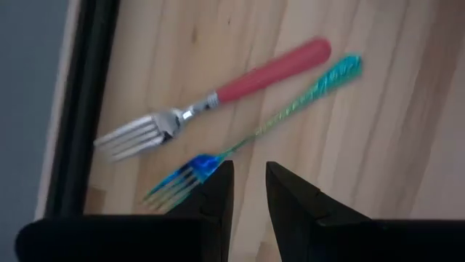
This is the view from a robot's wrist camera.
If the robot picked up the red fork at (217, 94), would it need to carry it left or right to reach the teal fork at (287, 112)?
right
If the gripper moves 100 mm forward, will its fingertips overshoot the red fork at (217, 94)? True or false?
true
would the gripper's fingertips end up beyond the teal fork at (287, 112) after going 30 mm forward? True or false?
false
